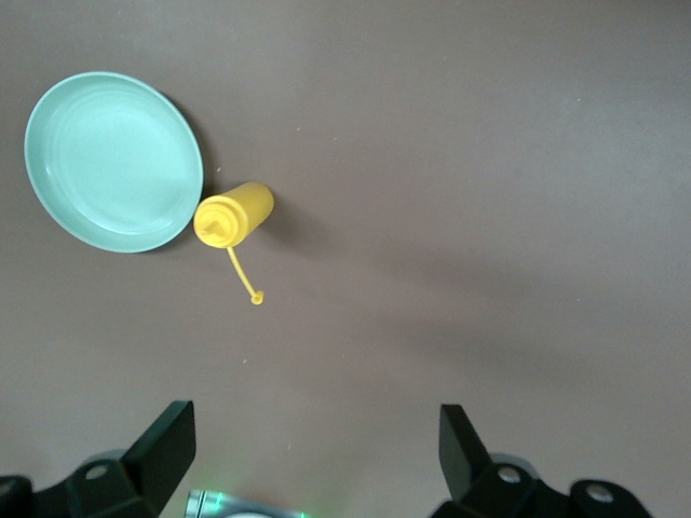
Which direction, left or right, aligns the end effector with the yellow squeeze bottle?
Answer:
Left.
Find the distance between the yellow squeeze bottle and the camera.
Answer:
Roughly 14.0 in.
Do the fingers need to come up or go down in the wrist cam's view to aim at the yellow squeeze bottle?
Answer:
Up.
